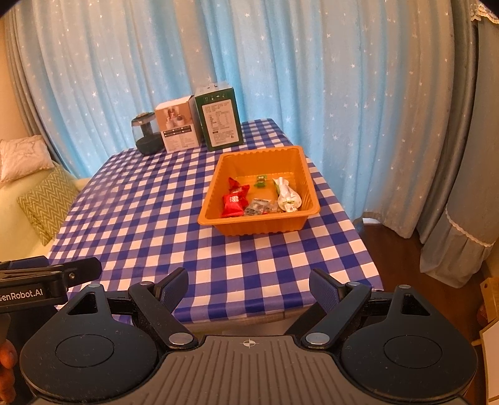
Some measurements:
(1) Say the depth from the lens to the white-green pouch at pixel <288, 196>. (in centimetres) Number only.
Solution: 48.3
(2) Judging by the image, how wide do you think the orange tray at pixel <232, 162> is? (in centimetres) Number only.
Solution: 21.6
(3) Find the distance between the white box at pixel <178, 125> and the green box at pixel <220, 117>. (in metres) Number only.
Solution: 0.181
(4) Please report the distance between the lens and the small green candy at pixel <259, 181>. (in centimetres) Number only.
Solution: 57.5
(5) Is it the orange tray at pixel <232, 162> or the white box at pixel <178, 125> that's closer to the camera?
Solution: orange tray
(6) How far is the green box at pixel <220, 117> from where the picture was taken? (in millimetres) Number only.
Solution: 707
